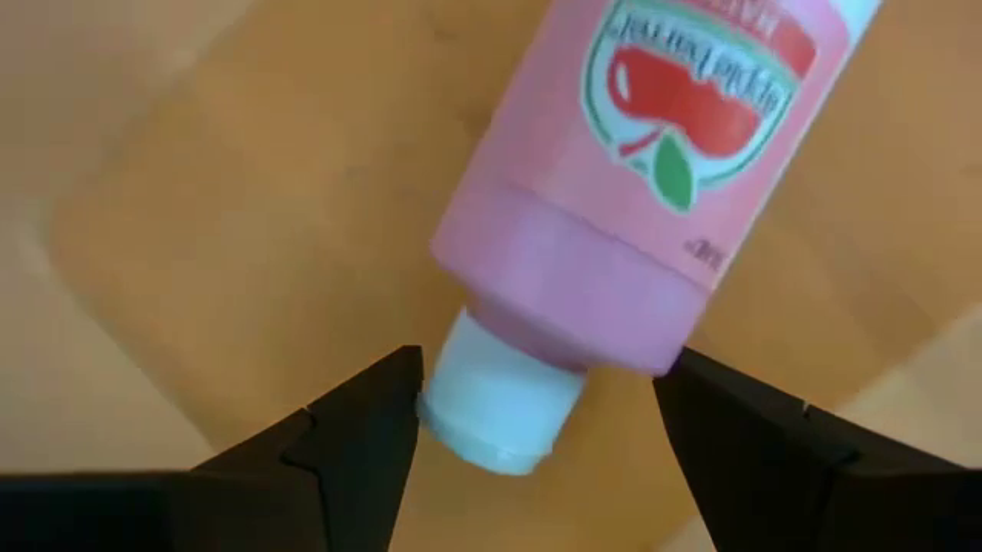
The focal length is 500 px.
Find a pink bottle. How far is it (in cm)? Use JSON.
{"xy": [666, 94], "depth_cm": 7.1}
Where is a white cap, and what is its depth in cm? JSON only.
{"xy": [499, 397], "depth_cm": 8.6}
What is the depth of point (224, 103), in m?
0.12
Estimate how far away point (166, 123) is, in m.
0.12
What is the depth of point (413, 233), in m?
0.12
